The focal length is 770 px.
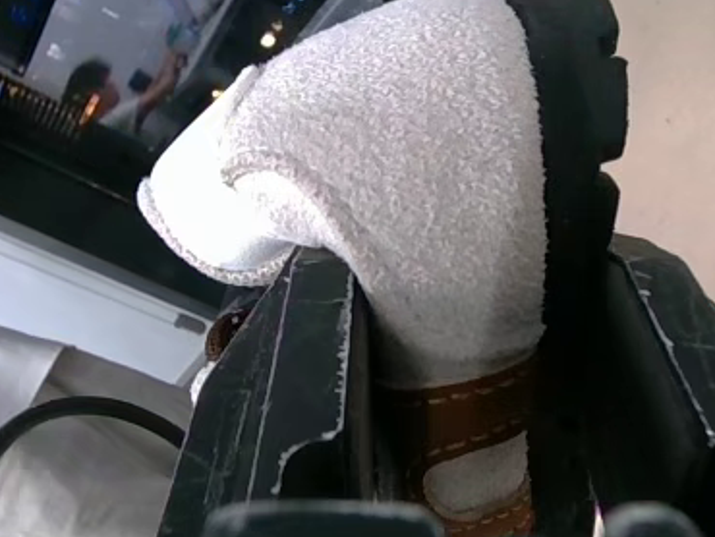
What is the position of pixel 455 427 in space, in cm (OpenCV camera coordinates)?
(1.0, 1.7, 8.1)

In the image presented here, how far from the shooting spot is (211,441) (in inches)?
2.56

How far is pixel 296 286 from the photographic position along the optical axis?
7.3 cm

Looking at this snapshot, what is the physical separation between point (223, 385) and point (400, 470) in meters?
0.03

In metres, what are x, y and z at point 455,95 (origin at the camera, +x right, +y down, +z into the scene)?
(0.010, -0.017, 0.075)

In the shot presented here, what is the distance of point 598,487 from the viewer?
7.8cm

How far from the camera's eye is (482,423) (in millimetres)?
81

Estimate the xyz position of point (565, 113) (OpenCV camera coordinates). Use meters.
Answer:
(0.021, -0.015, 0.074)

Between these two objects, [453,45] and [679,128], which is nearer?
[453,45]

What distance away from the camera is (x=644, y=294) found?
0.07 meters

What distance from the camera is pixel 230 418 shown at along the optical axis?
0.07 m

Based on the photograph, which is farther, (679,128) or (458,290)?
(679,128)

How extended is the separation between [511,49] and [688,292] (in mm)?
30

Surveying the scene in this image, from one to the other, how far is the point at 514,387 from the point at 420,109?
0.100 feet

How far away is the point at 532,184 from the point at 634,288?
0.046 ft

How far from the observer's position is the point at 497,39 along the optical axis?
7.6 centimetres

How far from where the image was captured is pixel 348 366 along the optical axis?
64mm

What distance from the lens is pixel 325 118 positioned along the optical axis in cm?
7.8

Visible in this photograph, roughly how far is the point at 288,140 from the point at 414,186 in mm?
14

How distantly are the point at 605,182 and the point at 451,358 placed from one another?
23mm
